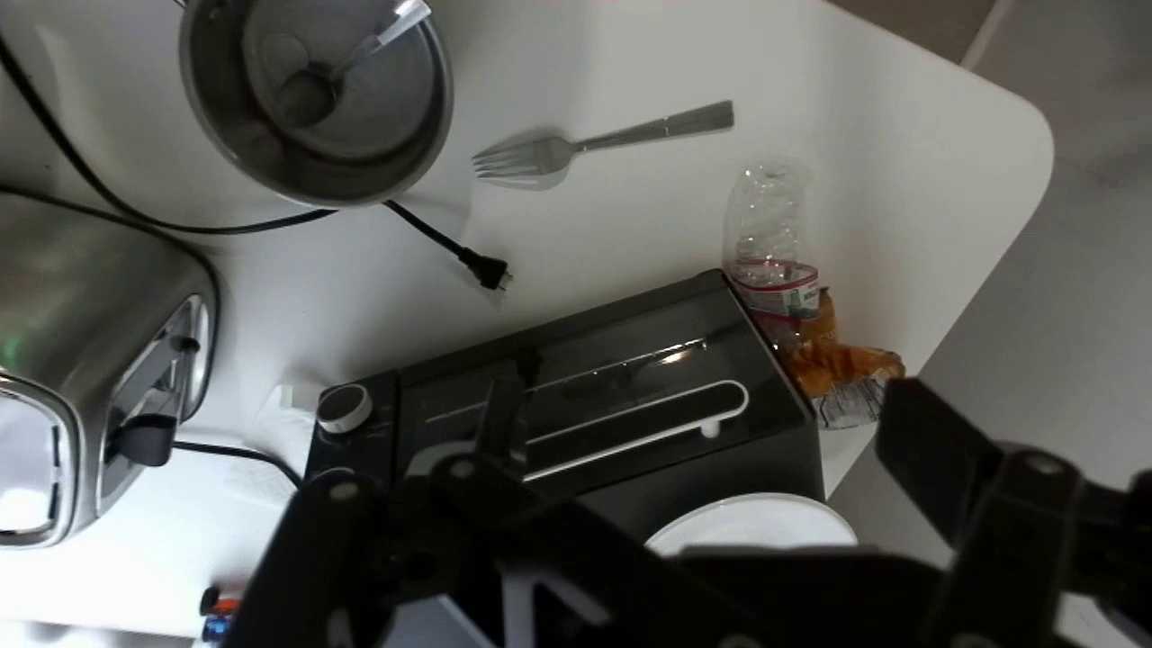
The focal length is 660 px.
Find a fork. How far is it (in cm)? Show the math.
Position in the image: (542, 156)
Edge pixels: (474, 170), (734, 117)
Apparent span = sqrt((734 - 474)^2 + (170 - 117)^2) = 265 px
Actual span: about 20.9 cm
Depth = focal length * actual span / apparent span = 660 * 20.9 / 265 = 52.1 cm
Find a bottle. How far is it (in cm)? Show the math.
Position in the image: (769, 268)
Edge pixels: (724, 261), (806, 252)
Apparent span = sqrt((806 - 724)^2 + (261 - 252)^2) = 82 px
Actual span: about 7.5 cm
Depth = focal length * actual span / apparent span = 660 * 7.5 / 82 = 60.4 cm
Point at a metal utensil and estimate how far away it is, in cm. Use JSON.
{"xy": [310, 93], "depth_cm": 45.2}
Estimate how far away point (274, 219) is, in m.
0.514
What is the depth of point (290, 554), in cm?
9.3
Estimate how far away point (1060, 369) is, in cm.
99.0
